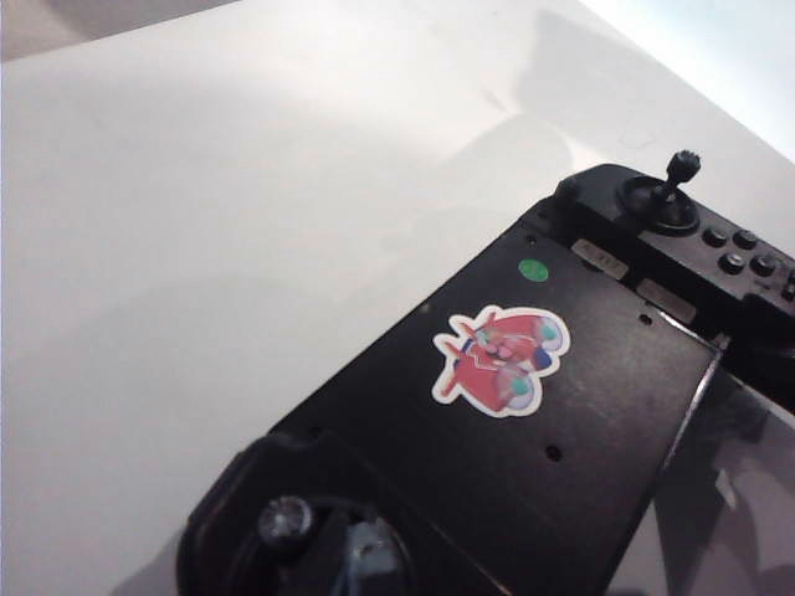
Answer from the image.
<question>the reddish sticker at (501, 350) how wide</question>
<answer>3.4 centimeters.</answer>
